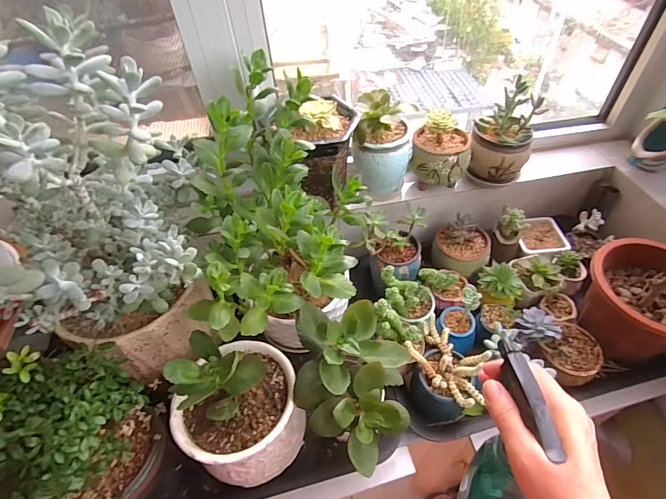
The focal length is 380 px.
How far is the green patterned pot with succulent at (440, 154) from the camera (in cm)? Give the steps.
Opposite edges: (439, 109), (439, 186)
Physical size ≈ 14.2 cm
Apparent size = 186 - 109 = 77 px
Depth = focal length * physical size / apparent size = 380 * 14.2 / 77 = 70.1 cm
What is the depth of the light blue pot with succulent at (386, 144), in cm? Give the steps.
Opposite edges: (382, 88), (382, 200)
Physical size ≈ 20.0 cm
Apparent size = 200 - 88 = 112 px
Depth = focal length * physical size / apparent size = 380 * 20.0 / 112 = 67.9 cm
